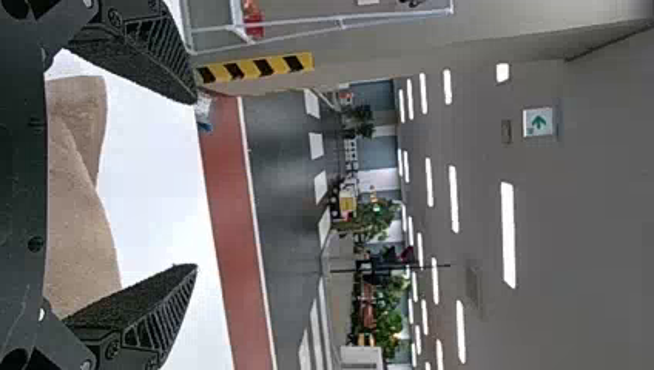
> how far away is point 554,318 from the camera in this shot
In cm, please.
approximately 307.4 cm
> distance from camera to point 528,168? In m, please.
approximately 3.336 m
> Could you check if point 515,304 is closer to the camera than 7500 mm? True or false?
true
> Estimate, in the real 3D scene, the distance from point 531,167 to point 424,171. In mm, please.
approximately 5653 mm
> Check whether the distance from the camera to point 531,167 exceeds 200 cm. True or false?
true
